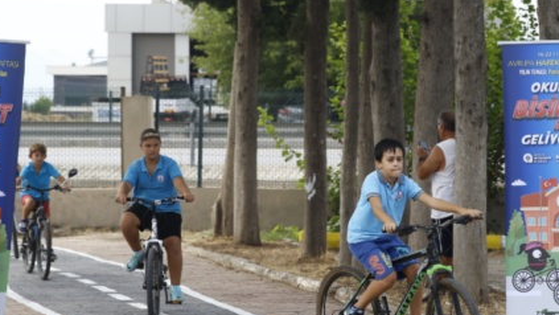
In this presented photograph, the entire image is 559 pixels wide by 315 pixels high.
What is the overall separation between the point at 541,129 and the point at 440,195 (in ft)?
6.74

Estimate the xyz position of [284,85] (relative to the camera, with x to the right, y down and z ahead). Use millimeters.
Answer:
(238, -3197, 40783)

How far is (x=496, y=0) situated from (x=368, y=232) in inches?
392

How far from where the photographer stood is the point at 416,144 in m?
10.4

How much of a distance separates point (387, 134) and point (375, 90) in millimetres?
582

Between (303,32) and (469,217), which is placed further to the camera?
(303,32)

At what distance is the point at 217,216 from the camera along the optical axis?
17107 millimetres

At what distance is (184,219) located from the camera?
62.9 feet

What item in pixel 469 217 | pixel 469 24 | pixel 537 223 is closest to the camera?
pixel 469 217

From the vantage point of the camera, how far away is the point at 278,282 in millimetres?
12471

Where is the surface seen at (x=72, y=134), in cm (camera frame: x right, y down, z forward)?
(-460, -52, 2059)

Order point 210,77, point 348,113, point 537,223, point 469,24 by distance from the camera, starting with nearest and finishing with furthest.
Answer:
point 537,223 < point 469,24 < point 348,113 < point 210,77

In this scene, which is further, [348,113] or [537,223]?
[348,113]

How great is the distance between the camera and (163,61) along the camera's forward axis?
2585 inches

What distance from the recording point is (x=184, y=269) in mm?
13708

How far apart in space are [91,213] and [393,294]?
10.4 m

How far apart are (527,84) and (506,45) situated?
1.24ft

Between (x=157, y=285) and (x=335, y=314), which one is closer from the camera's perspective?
(x=335, y=314)

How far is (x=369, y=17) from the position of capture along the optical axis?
12.2 m

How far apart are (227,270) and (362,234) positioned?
6969 millimetres

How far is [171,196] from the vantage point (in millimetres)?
9711

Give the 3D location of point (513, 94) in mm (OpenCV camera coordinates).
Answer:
(2043, -548, 7967)

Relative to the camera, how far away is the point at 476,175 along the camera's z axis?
9.33 metres
